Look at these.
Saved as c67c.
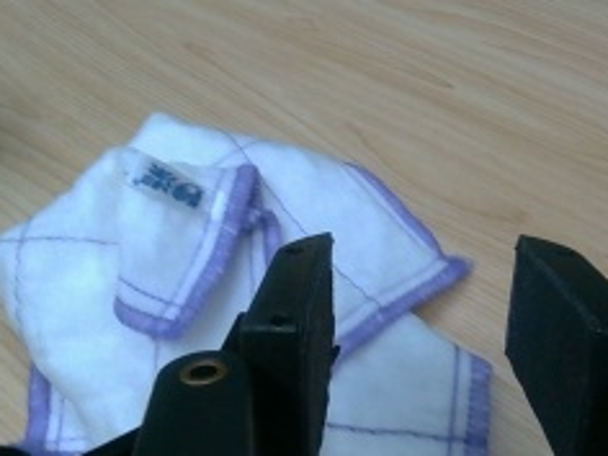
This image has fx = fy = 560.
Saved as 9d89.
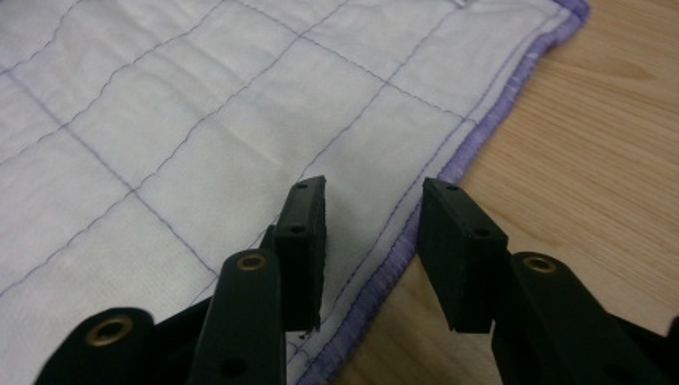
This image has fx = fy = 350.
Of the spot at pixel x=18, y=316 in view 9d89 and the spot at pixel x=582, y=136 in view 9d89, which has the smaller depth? the spot at pixel x=18, y=316 in view 9d89
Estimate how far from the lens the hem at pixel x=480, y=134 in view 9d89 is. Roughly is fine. 5 inches
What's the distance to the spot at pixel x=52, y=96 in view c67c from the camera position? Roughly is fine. 12 inches
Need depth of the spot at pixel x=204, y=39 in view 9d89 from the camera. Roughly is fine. 6 inches
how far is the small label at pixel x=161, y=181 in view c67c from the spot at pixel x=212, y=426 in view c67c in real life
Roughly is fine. 6 inches
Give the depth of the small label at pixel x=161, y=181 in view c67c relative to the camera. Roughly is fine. 8 inches
